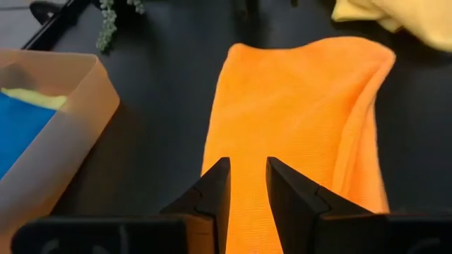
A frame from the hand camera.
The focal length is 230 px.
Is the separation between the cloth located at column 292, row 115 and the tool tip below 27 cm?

yes

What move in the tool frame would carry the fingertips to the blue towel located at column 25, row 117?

left by 25.9 cm, down by 2.6 cm, forward by 16.8 cm

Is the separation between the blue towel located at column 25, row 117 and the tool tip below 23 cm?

no

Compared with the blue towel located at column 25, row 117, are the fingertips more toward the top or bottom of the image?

bottom

